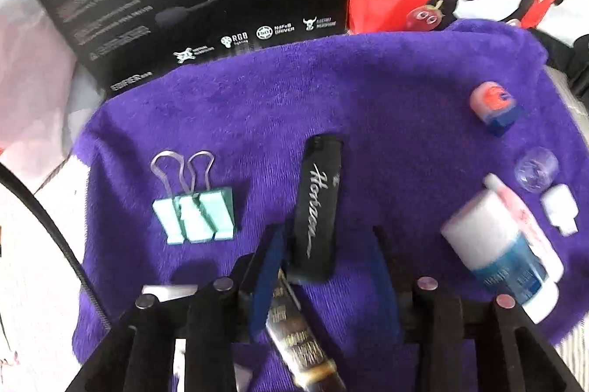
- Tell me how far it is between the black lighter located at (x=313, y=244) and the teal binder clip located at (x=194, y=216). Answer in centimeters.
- 6.3 cm
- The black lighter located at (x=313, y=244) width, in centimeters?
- 2.0 cm
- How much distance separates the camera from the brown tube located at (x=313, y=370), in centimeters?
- 10.0 cm
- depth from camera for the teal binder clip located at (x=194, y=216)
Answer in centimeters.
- 12.5 cm
